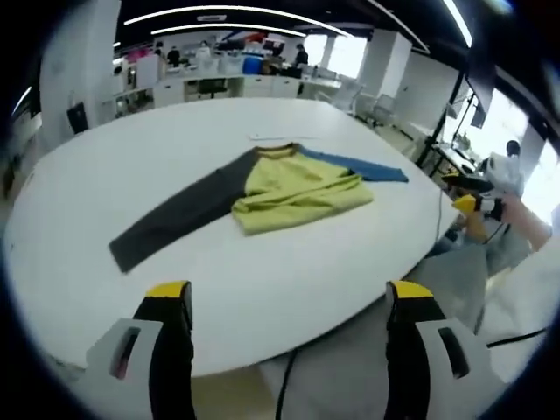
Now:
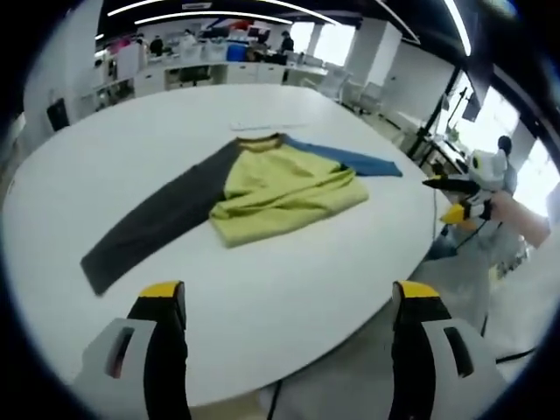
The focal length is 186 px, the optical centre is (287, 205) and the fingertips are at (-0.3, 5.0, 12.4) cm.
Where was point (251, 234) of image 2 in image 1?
[268, 225]
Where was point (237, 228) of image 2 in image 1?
[255, 220]
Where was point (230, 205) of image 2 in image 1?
[250, 201]
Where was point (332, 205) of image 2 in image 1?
[340, 204]
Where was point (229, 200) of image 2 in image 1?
[249, 197]
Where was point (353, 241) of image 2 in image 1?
[358, 235]
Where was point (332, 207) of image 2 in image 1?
[339, 206]
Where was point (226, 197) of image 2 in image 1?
[246, 194]
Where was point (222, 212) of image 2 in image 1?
[243, 206]
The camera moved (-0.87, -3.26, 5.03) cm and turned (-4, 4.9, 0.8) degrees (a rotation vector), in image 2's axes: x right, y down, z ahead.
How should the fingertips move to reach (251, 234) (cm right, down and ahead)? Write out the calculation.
Match in image 1: (268, 225)
Lens distortion: small
With the camera's turn undone = (268, 225) rotated by (4, -4.9, -0.8) degrees = (252, 212)
Shift in y = 212 - 234 = -22 px
Pixels from centre = 212 - 205 = 7 px
Depth = (focal length * move down - pixels from centre * move ahead) / shift = (186 * (-3.26) - 7 * 5.03) / (-22) = (-606.36 - 35.21) / (-22) = -641.57 / (-22) = 29.2 cm
Right of the camera: about -5.7 cm
Down from the camera: about 4.7 cm
From the fingertips = (right, down, depth) - fingertips = (-5.7, 4.7, 29.2) - (-0.3, 5.0, 12.4) = (-5.4, -0.3, 16.8) cm
Between the fingers? no
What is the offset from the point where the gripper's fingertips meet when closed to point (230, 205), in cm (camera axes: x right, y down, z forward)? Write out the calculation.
Match in image 1: (250, 201)
Lens distortion: small
With the camera's turn undone = (250, 201) rotated by (4, -4.9, -0.8) degrees = (233, 188)
Shift in y = 188 - 205 = -17 px
Pixels from centre = 188 - 205 = -17 px
Depth = (focal length * move down - pixels from centre * move ahead) / shift = (186 * (-3.26) - (-17) * 5.03) / (-17) = (-606.36 - (-85.51)) / (-17) = -520.85 / (-17) = 30.6 cm
Right of the camera: about -9.7 cm
Down from the camera: about 0.0 cm
From the fingertips = (right, down, depth) - fingertips = (-9.7, 0.0, 30.6) - (-0.3, 5.0, 12.4) = (-9.4, -5.0, 18.2) cm
Between the fingers? no
